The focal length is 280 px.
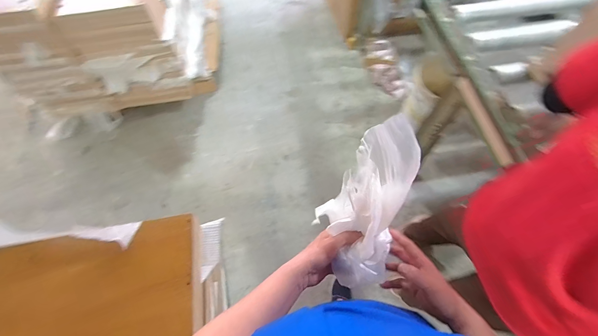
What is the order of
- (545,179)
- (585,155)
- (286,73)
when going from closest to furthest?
1. (585,155)
2. (545,179)
3. (286,73)

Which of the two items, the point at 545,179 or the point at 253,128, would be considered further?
the point at 253,128

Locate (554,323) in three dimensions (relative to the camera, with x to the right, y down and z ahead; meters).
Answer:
(0.432, 0.263, 0.479)

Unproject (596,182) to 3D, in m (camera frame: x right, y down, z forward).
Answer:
(0.338, 0.017, 0.322)

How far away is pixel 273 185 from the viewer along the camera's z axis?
1.47m

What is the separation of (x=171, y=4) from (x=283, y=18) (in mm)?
967

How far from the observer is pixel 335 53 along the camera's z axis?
2009mm

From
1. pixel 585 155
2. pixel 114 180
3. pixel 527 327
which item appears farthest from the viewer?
pixel 114 180

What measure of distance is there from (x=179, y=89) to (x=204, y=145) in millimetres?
340

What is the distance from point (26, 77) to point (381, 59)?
188.9 centimetres

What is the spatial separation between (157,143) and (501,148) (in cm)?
167.8

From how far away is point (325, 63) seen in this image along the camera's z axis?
201.0cm

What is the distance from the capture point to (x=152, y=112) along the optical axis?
1.79 metres

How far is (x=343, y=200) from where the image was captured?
445mm

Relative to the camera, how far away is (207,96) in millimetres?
1828

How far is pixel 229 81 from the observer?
1880mm

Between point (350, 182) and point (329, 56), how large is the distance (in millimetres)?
1767

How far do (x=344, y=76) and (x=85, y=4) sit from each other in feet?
4.27

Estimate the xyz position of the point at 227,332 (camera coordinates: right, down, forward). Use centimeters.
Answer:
(-8.7, 20.0, 34.3)

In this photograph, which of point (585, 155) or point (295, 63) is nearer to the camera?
point (585, 155)

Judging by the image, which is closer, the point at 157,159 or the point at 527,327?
the point at 527,327

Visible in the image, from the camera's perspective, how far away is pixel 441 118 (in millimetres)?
1190

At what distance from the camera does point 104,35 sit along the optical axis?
1.22 metres
